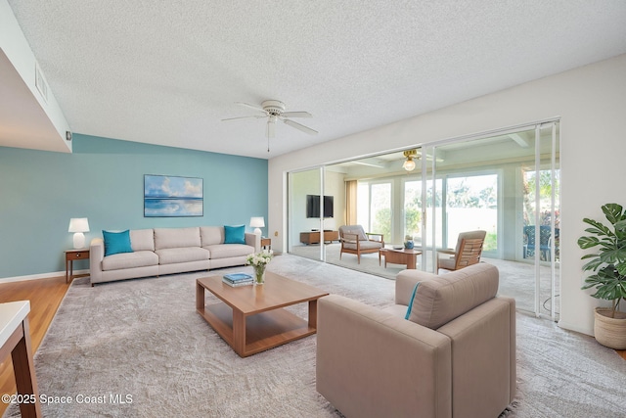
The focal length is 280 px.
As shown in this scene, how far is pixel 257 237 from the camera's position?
6102 mm

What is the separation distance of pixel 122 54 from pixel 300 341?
10.1ft

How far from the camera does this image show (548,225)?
10.1 feet

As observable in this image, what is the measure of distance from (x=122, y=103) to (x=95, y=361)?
10.3 feet

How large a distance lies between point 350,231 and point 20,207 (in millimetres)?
6283

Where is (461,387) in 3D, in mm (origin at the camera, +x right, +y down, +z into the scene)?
(682, 819, 1274)

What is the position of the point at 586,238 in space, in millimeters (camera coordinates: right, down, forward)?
(2527, 271, 2561)

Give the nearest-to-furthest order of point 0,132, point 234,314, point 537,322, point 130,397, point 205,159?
1. point 130,397
2. point 234,314
3. point 537,322
4. point 0,132
5. point 205,159

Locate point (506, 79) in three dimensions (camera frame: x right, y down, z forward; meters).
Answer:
(2.10, -1.40, 3.01)

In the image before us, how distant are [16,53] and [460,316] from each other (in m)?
3.48

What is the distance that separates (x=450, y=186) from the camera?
396cm

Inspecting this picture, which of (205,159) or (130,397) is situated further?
(205,159)

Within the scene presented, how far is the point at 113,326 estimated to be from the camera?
281 centimetres

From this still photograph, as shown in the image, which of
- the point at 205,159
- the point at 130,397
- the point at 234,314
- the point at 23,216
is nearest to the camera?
the point at 130,397

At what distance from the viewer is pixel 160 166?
6.04m

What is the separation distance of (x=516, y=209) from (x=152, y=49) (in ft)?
13.9

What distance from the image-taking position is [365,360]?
1399mm

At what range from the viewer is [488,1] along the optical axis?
1888 mm

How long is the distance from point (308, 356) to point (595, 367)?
7.20 feet

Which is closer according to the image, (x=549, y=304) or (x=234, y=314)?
(x=234, y=314)

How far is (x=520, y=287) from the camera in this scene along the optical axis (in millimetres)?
3365

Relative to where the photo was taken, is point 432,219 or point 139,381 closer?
point 139,381

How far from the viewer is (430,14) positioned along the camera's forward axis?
2008 millimetres
